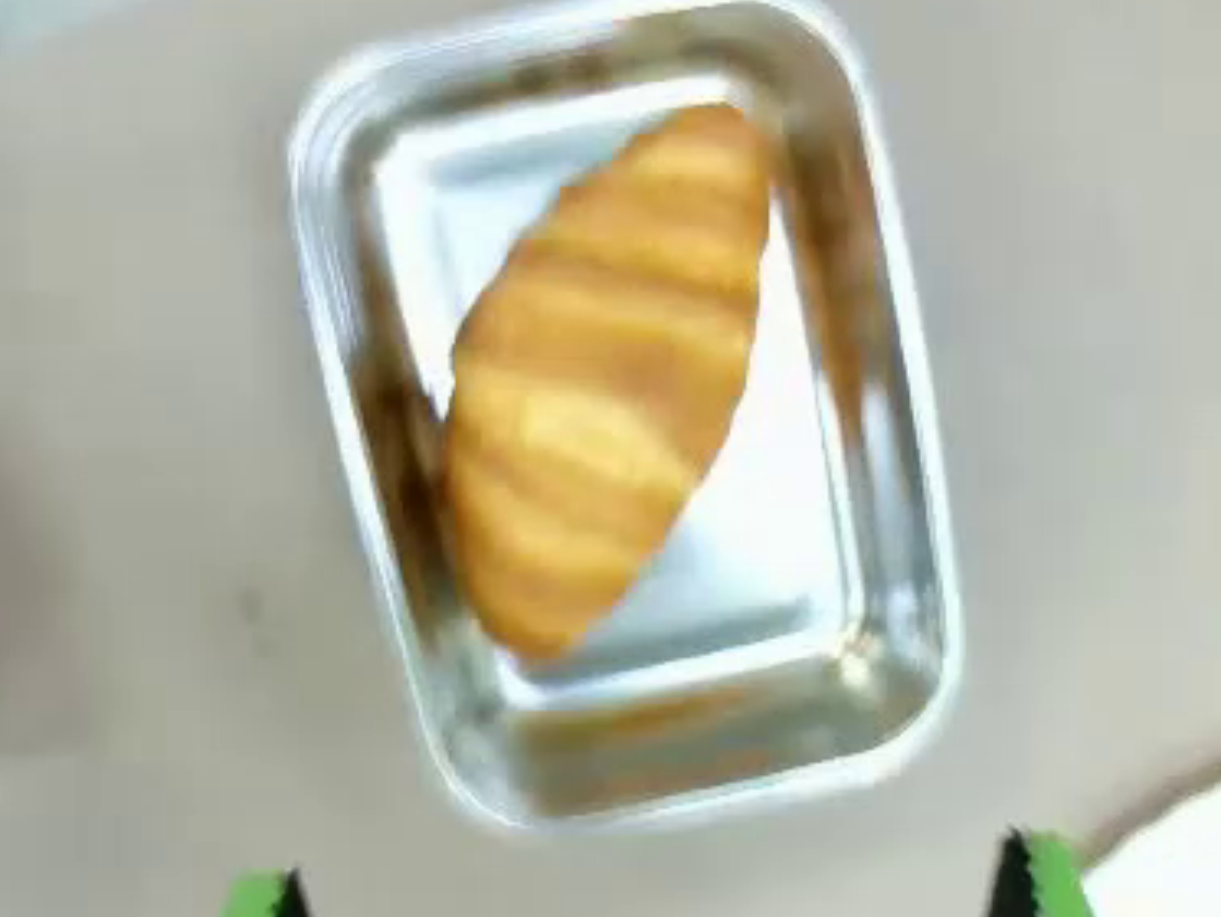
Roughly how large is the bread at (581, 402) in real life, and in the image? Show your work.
Physical span ≈ 13.2 cm
Edges: (467, 593), (748, 124)
Span in pixels = √((748 - 467)² + (593 - 124)²) = 547 px
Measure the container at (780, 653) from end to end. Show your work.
Physical span ≈ 18.8 cm
Edges: (548, 4), (721, 811)
Span in pixels = √((721 - 548)² + (811 - 4)²) = 825 px
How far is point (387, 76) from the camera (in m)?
0.24
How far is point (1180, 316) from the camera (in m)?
0.30
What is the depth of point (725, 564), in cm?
31.8
